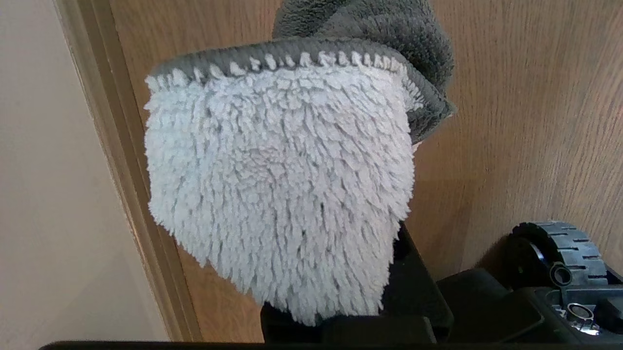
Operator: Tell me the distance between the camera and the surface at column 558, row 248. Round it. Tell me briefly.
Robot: Depth: 42 centimetres.
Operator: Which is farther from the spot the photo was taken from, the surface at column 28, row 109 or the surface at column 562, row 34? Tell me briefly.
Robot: The surface at column 562, row 34 is more distant.
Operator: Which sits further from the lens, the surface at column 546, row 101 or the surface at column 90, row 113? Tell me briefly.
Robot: I think the surface at column 546, row 101.
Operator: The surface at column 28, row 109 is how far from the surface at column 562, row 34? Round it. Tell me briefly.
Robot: My estimate is 61 centimetres.
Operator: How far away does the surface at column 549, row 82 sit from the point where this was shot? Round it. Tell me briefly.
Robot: Depth: 43 centimetres.
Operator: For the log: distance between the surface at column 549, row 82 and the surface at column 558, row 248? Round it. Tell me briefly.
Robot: It's about 23 centimetres.
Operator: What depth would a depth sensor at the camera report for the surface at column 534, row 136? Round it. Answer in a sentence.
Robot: The camera is 46 centimetres from the surface at column 534, row 136.
